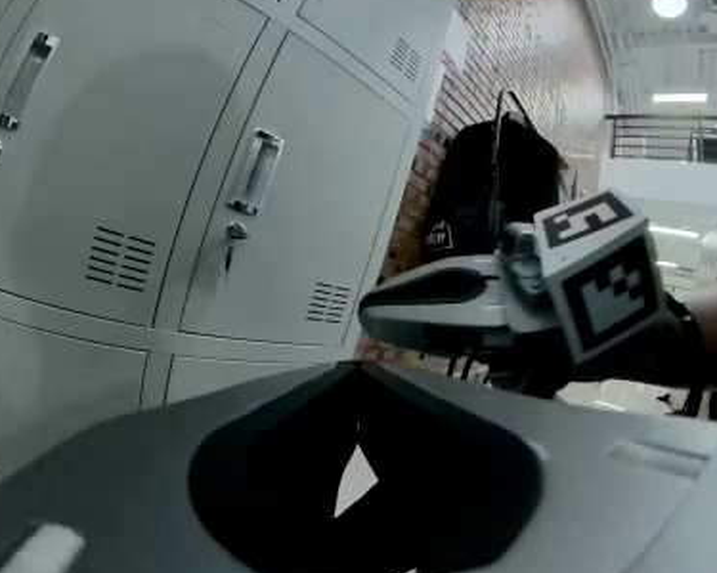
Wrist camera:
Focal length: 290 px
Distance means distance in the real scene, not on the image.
[request] how far pixel (301, 212) from pixel (570, 274)
[reply] 32cm
[request] What's the range from the camera to pixel (144, 113)?
[reply] 23cm
[request] Which one is closer to the lens, pixel (297, 346) or pixel (444, 268), in this image?
[reply] pixel (444, 268)
[request] How much distance separates the camera from pixel (195, 16)?
[reply] 21cm
[request] What's the length of the vector from pixel (195, 16) to pixel (297, 346)?
[reply] 45cm
[request] Can you tell how far pixel (301, 212) is from the camera?
[reply] 38cm
[request] At what distance from the camera does pixel (364, 241) appear?
[reply] 46cm
[request] Distance of pixel (570, 274) from the lens?
[reply] 13cm
